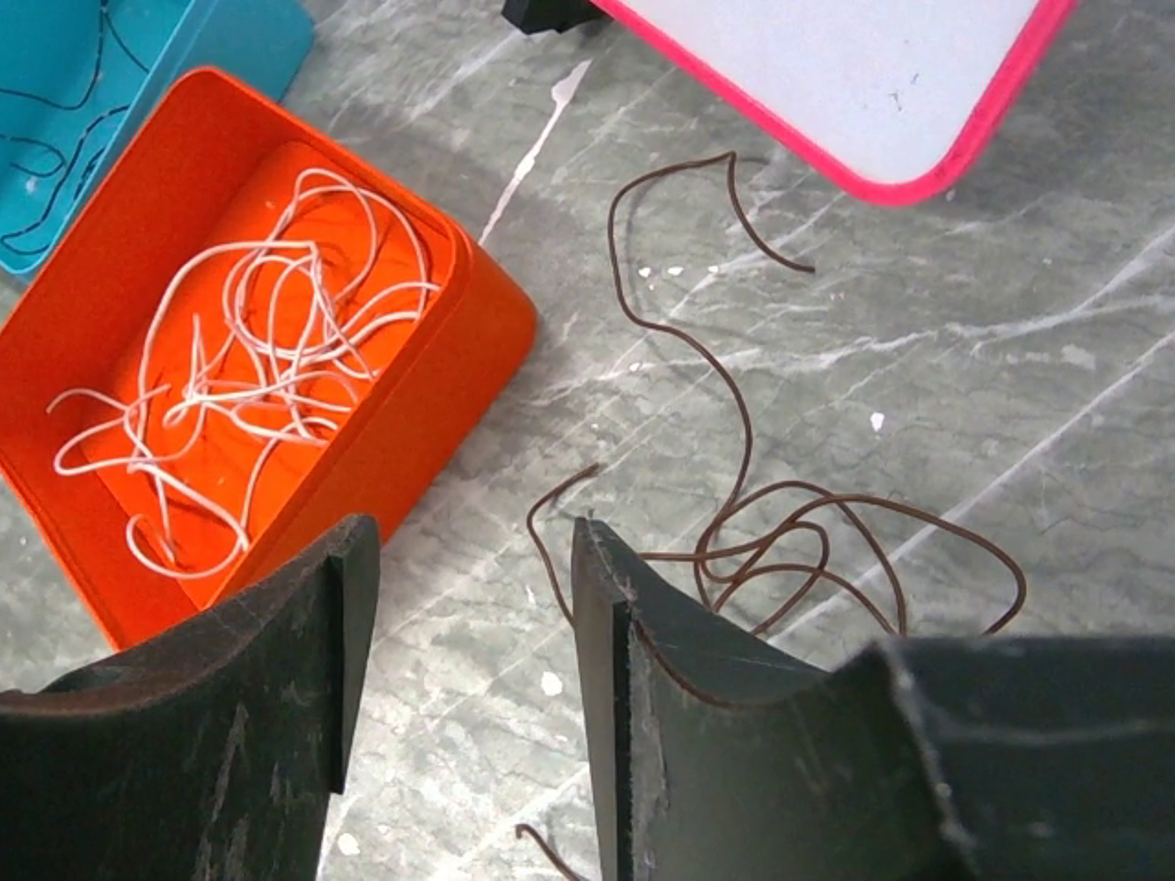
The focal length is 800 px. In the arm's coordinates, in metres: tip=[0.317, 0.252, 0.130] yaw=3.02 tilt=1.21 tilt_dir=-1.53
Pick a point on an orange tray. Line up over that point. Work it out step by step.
Orange tray: pixel (195, 188)
Going straight down, the gripper lands at: (645, 599)
Gap right in the picture ≈ -0.189 m
Gap up in the picture ≈ 0.188 m
Picture right, in the arm's axes = (cos(yaw), sin(yaw)) = (cos(3.02), sin(3.02)) = (-0.993, 0.121)
Picture up, in the arm's axes = (-sin(yaw), cos(yaw)) = (-0.121, -0.993)
Move = gap right · picture right + gap up · picture up = -0.189 · (-0.993, 0.121) + 0.188 · (-0.121, -0.993) = (0.165, -0.210) m
Target = tip + move = (0.317, 0.252) + (0.165, -0.210) = (0.482, 0.042) m
Length of the move = √(0.165² + (-0.210)²) = 0.267 m
Lined up to begin with (within 0.02 m)? 0.267 ≥ 0.02, so no
